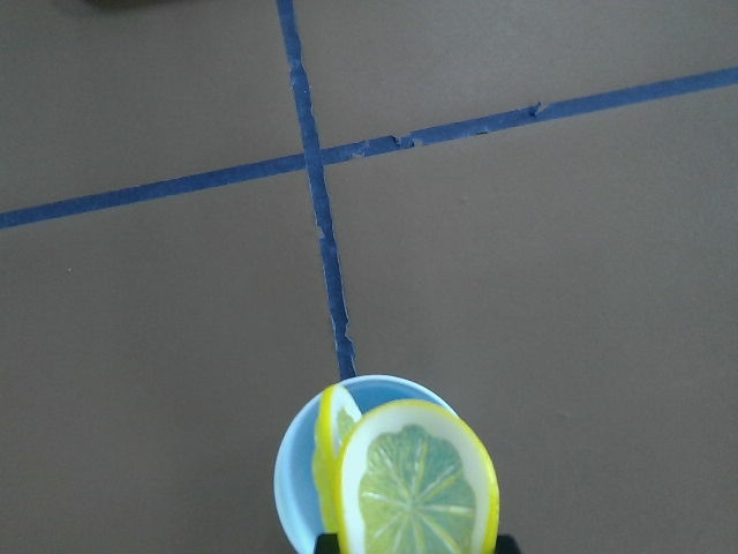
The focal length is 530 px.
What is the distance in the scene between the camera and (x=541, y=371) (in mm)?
281

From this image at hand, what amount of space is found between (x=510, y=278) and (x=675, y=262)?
8.7 centimetres

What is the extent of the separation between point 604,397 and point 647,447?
0.103ft

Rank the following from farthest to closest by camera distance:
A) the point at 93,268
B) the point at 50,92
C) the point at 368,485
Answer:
the point at 50,92 > the point at 93,268 > the point at 368,485

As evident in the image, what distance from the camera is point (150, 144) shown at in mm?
318

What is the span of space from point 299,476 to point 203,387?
10.6 cm

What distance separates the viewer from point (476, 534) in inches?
5.38

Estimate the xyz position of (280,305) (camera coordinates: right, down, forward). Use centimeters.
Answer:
(-5.0, 1.7, 29.7)

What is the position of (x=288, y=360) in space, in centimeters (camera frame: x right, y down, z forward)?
(-4.5, 4.7, 29.1)

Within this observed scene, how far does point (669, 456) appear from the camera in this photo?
0.884ft

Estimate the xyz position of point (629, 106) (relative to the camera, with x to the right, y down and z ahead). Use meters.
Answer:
(0.146, -0.095, 0.300)

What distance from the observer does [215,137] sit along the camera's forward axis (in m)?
0.315

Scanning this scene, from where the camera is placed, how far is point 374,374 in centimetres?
28.7

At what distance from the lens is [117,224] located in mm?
311

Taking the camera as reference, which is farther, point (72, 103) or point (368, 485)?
point (72, 103)

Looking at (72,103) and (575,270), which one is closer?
(575,270)

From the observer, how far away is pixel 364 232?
30.0 cm

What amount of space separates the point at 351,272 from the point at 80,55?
0.721ft

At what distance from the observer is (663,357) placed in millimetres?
278

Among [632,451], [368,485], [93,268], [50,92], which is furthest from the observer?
[50,92]

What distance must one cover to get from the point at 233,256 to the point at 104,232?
79 mm

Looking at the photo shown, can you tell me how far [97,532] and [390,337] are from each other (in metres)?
0.188

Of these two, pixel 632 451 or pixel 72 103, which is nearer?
pixel 632 451
